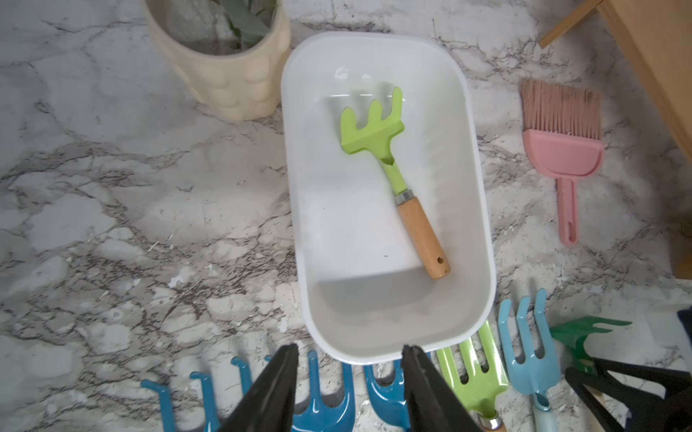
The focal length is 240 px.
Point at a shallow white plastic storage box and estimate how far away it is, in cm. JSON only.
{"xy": [345, 232], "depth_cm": 24.6}
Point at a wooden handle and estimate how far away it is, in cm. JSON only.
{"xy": [424, 238], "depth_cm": 23.9}
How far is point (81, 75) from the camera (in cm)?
21.3
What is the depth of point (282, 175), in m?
0.239
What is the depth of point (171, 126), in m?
0.223
